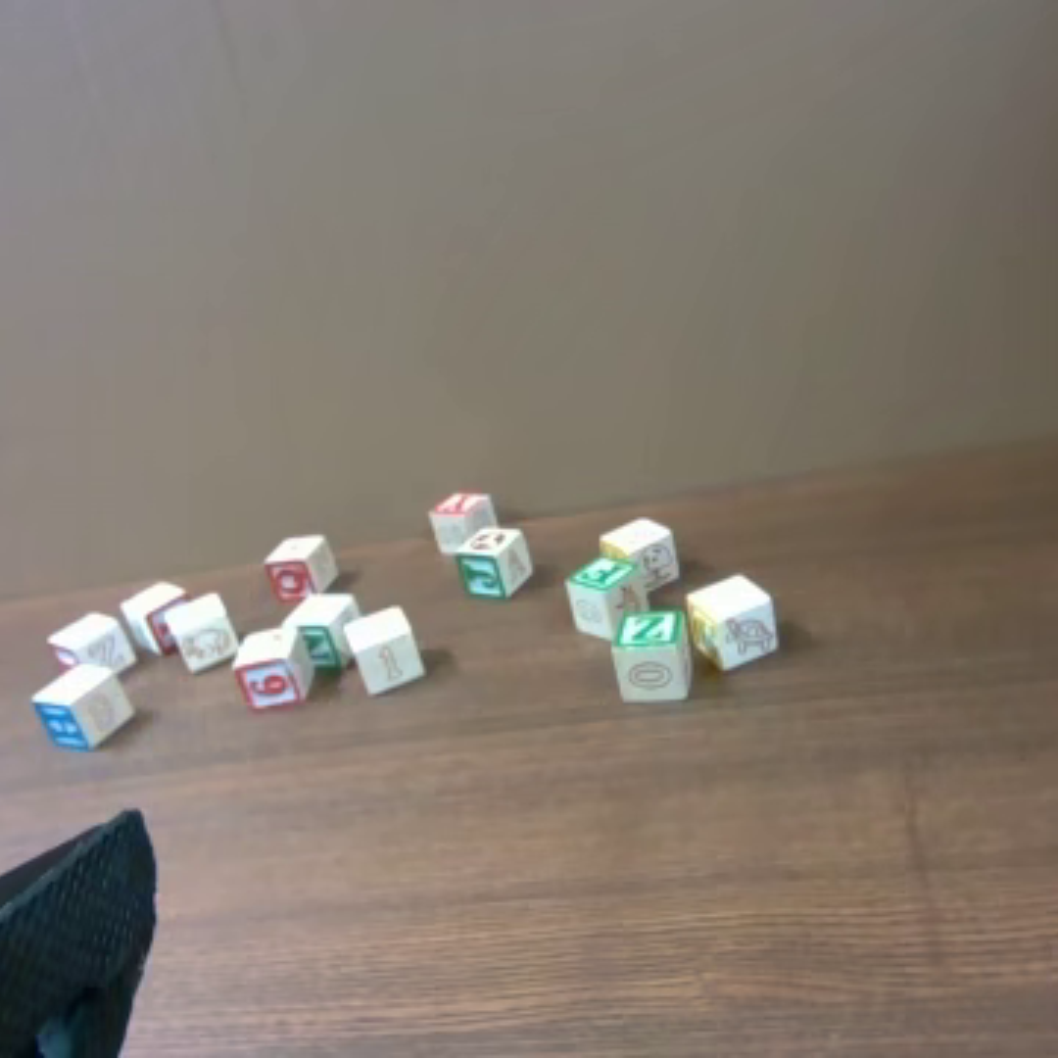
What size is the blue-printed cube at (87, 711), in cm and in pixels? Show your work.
Physical size ≈ 4.1 cm
Edges: (62, 674), (106, 740)
Size in pixels = √((106 - 62)² + (740 - 674)²) = 79 px
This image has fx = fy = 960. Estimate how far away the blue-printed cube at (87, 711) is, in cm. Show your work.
Depth = focal length · physical size / size in pixels = 960 · 4.1 / 79 = 49.8 cm
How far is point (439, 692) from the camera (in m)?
0.475
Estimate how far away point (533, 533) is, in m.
0.619
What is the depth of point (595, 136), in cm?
53.8
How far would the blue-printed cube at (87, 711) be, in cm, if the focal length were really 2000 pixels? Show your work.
Depth = focal length · physical size / size in pixels = 2000 · 4.1 / 79 = 103.8 cm
